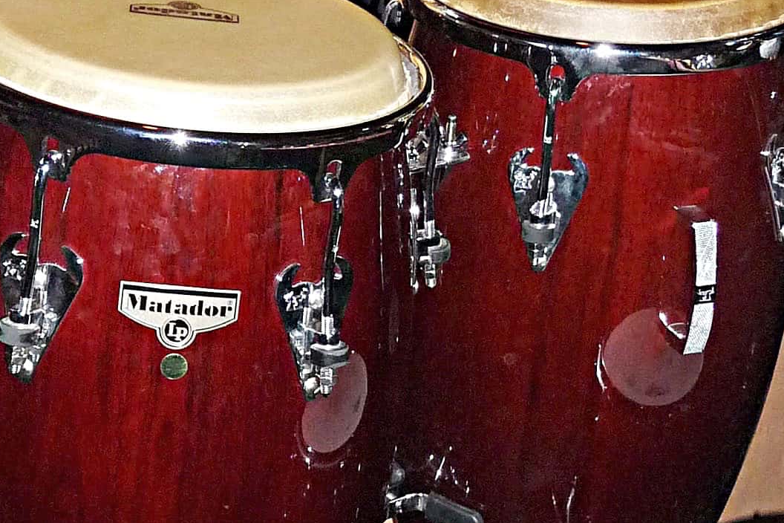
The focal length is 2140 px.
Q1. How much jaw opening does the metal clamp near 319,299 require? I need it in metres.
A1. It's about 0.06 meters across.

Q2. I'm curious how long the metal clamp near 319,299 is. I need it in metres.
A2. Approximately 0.19 meters.

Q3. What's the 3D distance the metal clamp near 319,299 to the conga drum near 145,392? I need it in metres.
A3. Around 0.16 meters, point to point.

